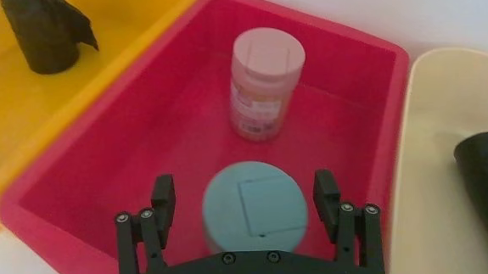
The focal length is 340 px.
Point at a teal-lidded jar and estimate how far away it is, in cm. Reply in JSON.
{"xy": [255, 209], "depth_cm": 15.6}
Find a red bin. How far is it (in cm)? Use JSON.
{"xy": [170, 118], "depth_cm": 28.9}
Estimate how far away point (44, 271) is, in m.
0.209
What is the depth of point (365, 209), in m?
0.147
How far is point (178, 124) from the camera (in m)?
0.287
